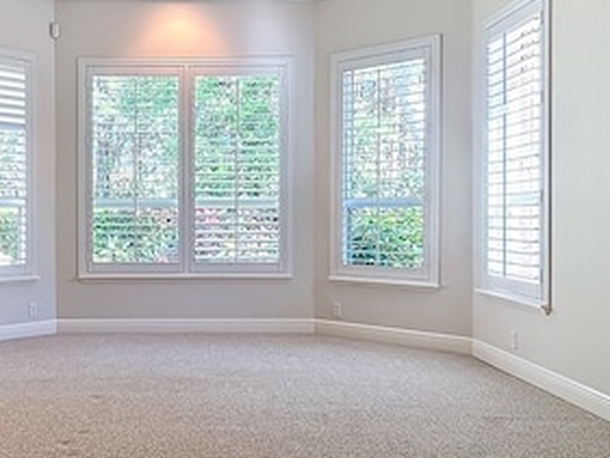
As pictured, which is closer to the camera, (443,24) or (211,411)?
(211,411)

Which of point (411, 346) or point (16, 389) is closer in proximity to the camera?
point (16, 389)

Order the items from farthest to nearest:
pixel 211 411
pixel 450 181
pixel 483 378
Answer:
pixel 450 181, pixel 483 378, pixel 211 411

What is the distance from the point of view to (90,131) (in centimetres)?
663

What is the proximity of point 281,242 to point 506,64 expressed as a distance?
8.11ft

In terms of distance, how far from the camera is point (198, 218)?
6816 mm

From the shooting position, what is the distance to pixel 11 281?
622 centimetres

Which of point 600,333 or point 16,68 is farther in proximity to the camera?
point 16,68

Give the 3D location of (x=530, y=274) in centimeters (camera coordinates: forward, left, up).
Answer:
(523, -141, -28)

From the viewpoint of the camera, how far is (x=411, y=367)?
557 centimetres

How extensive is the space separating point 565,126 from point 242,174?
9.63 ft

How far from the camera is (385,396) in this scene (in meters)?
4.72

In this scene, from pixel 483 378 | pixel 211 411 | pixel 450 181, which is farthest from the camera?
pixel 450 181

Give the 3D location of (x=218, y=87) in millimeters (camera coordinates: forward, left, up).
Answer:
(6810, 790, 1265)

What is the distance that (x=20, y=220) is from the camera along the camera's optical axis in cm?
630

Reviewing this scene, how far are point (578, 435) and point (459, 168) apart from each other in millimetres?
2589

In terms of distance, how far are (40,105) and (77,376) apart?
2.67 meters

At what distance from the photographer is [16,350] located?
18.9 ft

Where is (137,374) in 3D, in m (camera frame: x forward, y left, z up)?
(5.07, 1.13, -0.97)

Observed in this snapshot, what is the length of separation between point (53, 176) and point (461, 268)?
349 cm

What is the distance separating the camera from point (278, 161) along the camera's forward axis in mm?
6906

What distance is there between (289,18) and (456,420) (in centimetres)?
404

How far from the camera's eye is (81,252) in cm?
664
